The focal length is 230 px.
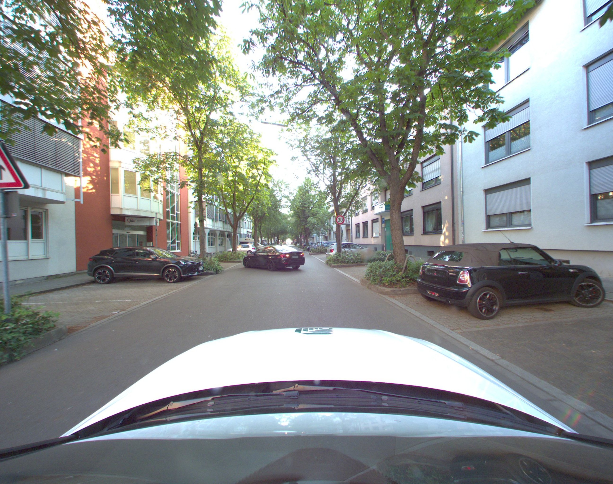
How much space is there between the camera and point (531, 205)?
8751mm

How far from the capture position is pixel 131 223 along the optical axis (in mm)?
15289

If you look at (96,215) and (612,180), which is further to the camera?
(96,215)

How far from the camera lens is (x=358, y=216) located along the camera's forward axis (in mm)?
30496

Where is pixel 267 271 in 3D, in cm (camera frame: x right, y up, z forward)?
(-234, -164, 1245)

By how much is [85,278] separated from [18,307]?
8614 millimetres

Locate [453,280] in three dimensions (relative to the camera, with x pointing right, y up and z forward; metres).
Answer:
(2.89, -0.79, 4.65)

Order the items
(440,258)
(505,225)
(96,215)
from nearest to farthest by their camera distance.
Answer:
1. (440,258)
2. (505,225)
3. (96,215)

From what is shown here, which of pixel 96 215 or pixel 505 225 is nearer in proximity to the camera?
pixel 505 225

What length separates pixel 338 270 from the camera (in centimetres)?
1246

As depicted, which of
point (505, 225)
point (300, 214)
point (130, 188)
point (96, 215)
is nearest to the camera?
point (505, 225)

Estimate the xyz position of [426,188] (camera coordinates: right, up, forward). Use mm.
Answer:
(7723, 3412, 15246)

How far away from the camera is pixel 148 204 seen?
15.6 metres

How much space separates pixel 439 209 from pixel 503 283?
1097 cm

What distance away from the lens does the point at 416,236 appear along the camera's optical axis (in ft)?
54.7

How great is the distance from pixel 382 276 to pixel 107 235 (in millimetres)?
15807

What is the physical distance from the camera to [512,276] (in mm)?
4517

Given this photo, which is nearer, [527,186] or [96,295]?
[96,295]

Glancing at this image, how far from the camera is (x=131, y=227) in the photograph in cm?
1808

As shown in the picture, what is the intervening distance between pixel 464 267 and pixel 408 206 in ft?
46.9

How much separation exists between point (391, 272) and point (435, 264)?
1.87 metres

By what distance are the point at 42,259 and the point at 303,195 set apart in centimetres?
3276

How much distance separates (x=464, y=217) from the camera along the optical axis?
39.5ft
